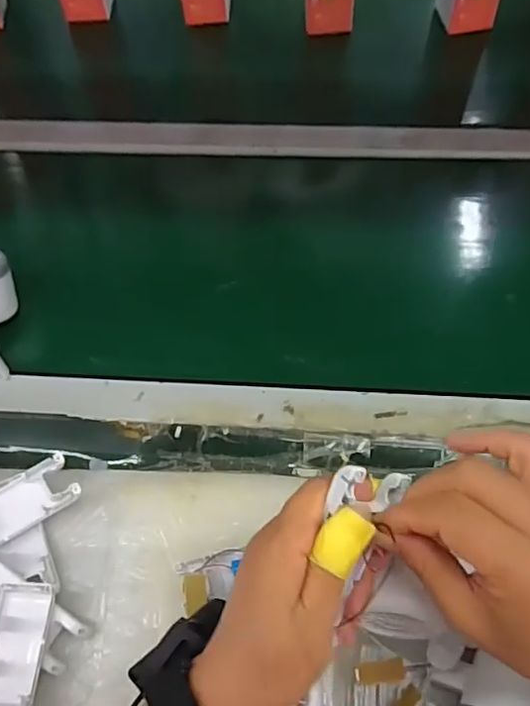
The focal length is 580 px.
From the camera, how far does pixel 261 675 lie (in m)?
0.232

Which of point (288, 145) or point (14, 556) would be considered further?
point (288, 145)

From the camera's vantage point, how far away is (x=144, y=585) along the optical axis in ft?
1.313

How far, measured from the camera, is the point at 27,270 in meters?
1.311

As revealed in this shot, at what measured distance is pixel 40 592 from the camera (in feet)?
1.253

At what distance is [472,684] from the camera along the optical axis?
0.330 metres

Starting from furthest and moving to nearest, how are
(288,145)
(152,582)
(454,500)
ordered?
(288,145)
(152,582)
(454,500)

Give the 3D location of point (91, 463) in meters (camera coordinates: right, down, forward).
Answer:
(-0.144, 0.099, 0.470)

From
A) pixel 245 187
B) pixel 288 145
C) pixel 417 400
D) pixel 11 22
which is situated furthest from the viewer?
pixel 245 187

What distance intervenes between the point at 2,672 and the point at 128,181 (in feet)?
3.660

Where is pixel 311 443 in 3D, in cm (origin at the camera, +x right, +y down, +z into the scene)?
(3.9, 8.2, 47.1)

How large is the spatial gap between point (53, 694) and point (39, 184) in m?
1.102

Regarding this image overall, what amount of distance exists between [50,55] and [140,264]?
0.492 m

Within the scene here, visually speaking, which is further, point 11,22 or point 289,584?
point 11,22

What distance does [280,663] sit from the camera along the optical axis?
0.232m

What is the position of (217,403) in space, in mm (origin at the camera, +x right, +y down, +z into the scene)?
(-42, 52, 501)

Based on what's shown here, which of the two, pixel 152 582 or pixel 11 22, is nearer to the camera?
pixel 152 582

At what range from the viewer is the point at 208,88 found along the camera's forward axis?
88.8cm

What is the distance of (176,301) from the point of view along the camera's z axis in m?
1.432

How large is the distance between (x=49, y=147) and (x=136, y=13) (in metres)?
0.244

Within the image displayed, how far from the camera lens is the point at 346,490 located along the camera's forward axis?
26.3 centimetres

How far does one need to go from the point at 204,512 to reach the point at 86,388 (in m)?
0.165

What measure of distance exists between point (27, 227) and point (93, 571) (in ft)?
3.380
